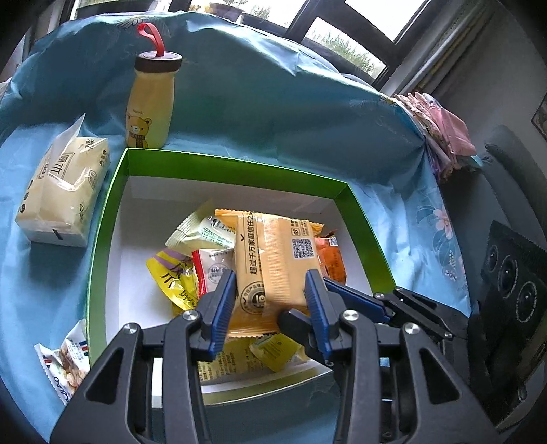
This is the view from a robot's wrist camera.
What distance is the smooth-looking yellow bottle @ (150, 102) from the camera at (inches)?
roughly 7.6 in

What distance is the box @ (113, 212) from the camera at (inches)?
roughly 5.3 in

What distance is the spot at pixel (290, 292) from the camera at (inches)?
roughly 4.5 in

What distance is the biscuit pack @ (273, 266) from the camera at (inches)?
roughly 4.7 in

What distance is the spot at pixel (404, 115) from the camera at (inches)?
roughly 17.9 in

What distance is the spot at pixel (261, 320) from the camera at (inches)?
roughly 4.3 in

